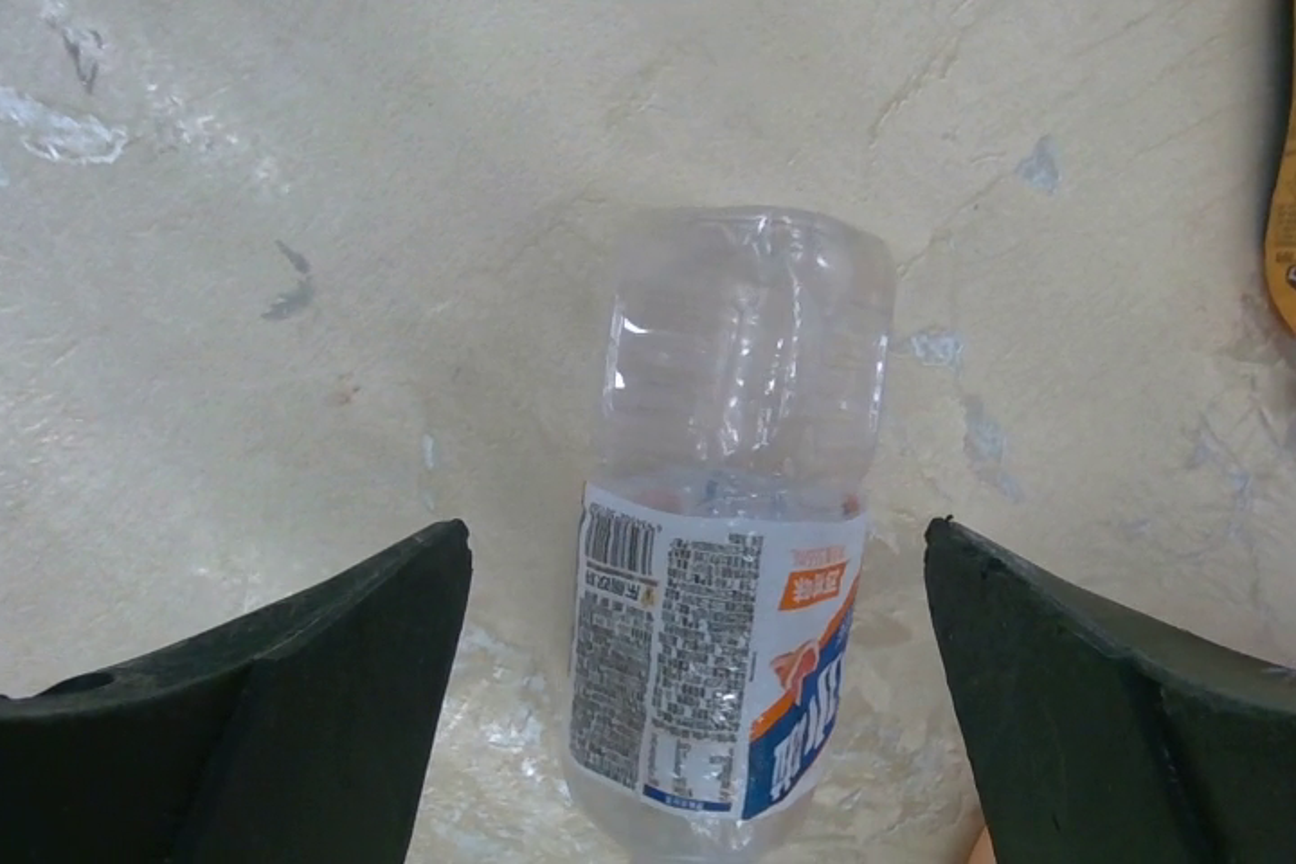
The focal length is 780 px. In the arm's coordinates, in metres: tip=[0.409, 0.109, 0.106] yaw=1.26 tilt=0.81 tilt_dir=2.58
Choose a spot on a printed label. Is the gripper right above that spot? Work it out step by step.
Printed label: pixel (717, 598)
Going straight down, the gripper lands at: (662, 557)
Offset right in the image ≈ 0.011 m
Offset up in the image ≈ -0.009 m
Image right, in the arm's axes = (cos(yaw), sin(yaw)) = (cos(1.26), sin(1.26)) = (0.306, 0.952)
Image up, in the arm's axes = (-sin(yaw), cos(yaw)) = (-0.952, 0.306)
Move = offset right × image right + offset up × image up = 0.011 × (0.306, 0.952) + (-0.009) × (-0.952, 0.306) = (0.012, 0.008) m
Goal = tip + move = (0.409, 0.109) + (0.012, 0.008) = (0.421, 0.117) m
Length of the move = √(0.012² + 0.008²) = 0.014 m
Lined up (within 0.02 m)? 0.014 < 0.02, so yes
